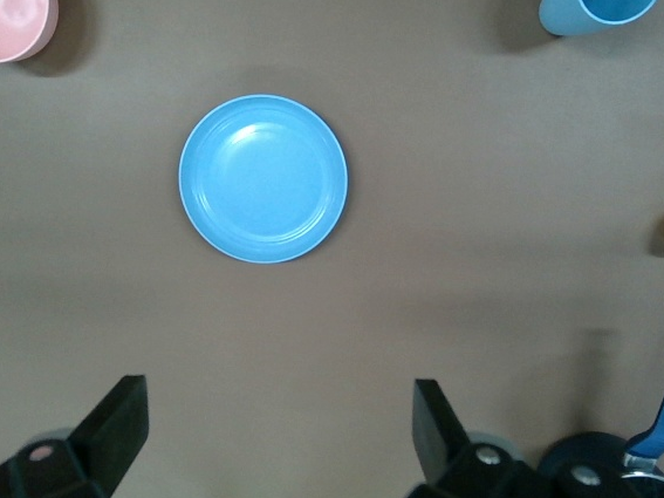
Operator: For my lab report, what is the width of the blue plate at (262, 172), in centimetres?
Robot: 20 centimetres, roughly.
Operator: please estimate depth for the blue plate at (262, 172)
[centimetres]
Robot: Close to 55 centimetres.
